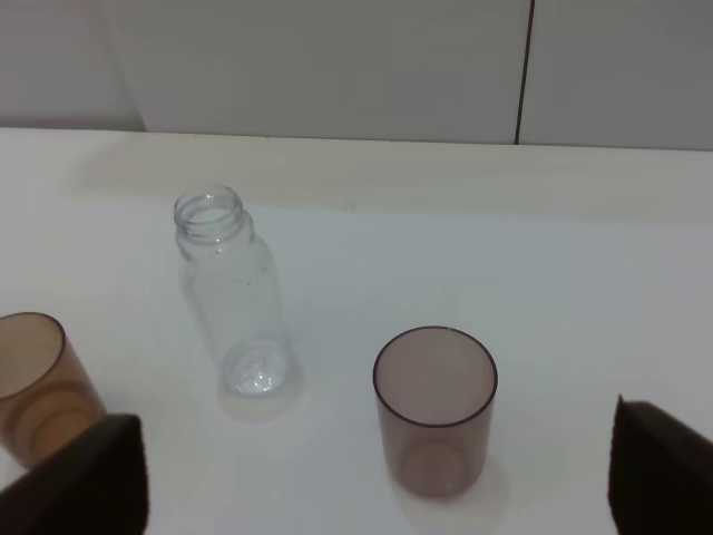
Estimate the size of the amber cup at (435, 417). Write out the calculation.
Real size ≈ 10.5 cm
Edge pixels: (435, 327), (435, 496)
Size in the image = 496 − 327 = 169 px
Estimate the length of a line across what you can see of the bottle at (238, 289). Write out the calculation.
Real size ≈ 5.9 cm
Edge pixels: (187, 299), (277, 283)
Size in the image = √((277 − 187)² + (299 − 283)²) = 91 px
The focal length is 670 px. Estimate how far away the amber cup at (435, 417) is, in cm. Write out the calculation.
Depth = focal length × real size / size in the image = 670 × 10.5 / 169 = 41.6 cm
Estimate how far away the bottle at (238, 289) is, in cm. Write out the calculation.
Depth = focal length × real size / size in the image = 670 × 5.9 / 91 = 43.4 cm
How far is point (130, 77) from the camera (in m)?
0.689
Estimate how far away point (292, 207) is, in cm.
63.2
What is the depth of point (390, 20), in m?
0.603
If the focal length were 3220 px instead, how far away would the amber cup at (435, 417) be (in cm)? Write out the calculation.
Depth = focal length × real size / size in the image = 3220 × 10.5 / 169 = 200.1 cm
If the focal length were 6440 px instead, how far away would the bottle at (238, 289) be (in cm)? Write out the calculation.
Depth = focal length × real size / size in the image = 6440 × 5.9 / 91 = 417.5 cm
